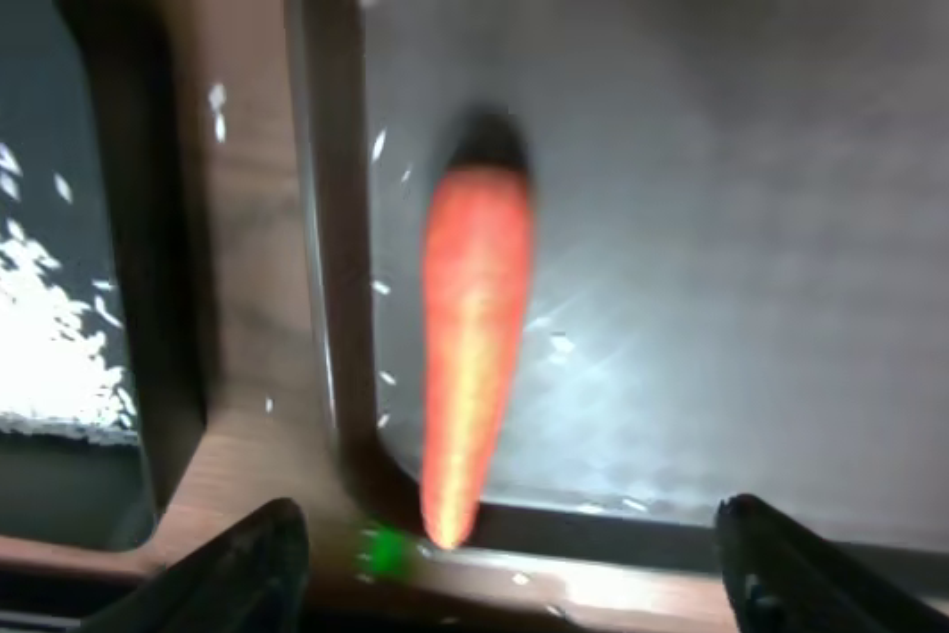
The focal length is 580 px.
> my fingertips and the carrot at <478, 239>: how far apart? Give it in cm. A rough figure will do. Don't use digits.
eight centimetres
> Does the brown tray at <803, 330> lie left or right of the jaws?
right
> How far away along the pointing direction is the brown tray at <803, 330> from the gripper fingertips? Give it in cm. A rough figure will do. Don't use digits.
nine centimetres
